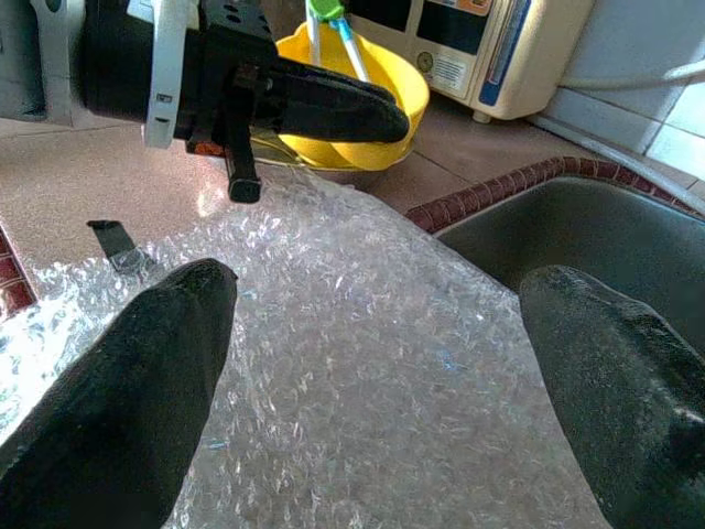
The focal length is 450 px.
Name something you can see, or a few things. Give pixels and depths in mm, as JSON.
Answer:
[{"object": "bubble wrap", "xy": [365, 386], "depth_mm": 134}]

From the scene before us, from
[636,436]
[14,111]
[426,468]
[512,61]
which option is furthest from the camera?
[512,61]

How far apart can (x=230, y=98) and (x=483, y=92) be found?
308 millimetres

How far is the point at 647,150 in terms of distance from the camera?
0.466 metres

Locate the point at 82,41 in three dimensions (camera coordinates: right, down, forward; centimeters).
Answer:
(-8.8, -7.2, 14.6)

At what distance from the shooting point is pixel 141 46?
15.3 centimetres

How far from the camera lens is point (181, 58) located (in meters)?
0.155

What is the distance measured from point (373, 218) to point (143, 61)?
0.107 meters

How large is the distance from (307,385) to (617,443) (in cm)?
8.6

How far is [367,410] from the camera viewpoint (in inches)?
5.03

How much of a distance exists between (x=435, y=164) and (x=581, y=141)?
0.647 ft

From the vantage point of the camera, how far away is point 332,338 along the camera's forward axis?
5.79 inches

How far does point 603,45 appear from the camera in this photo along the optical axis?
467 mm

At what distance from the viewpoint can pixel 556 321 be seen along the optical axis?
3.33 inches

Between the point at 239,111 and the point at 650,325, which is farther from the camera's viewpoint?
the point at 239,111

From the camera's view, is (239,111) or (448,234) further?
(448,234)

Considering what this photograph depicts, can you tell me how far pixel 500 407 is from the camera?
13.3 centimetres

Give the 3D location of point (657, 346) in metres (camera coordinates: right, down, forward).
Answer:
(0.046, 0.013, 0.063)
